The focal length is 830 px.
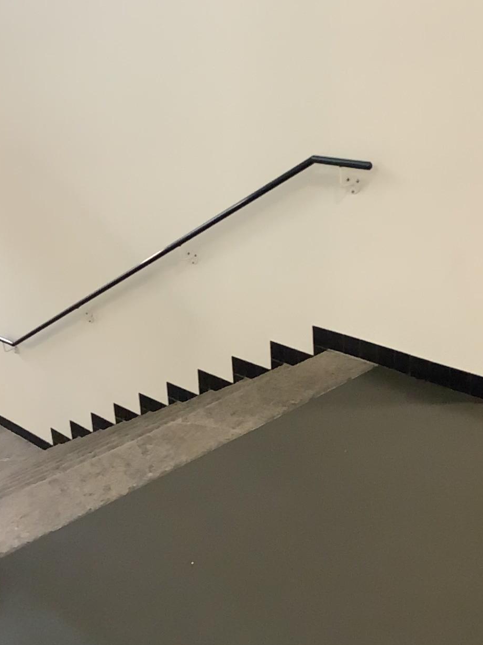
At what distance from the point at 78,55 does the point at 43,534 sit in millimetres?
2971

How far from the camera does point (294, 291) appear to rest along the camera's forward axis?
395 centimetres

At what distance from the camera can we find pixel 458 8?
2890mm

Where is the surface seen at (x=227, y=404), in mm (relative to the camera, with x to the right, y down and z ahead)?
(-57, 335, 3404)

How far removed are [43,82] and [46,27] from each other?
320mm

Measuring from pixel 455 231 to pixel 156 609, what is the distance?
180cm

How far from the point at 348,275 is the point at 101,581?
71.9 inches

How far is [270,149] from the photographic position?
150 inches

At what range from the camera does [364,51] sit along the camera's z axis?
10.6ft

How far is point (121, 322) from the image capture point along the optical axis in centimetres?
499

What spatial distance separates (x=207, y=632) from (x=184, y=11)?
9.52 feet

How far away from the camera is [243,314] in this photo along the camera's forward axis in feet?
14.0

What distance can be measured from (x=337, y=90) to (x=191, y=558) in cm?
198

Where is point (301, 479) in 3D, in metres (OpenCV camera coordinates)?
(0.20, 0.53, 2.78)

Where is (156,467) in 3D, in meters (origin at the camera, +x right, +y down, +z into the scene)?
(-0.29, 0.51, 2.93)

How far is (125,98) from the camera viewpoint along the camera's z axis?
4461mm

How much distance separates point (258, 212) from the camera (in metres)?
3.99

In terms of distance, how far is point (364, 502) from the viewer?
8.60 feet
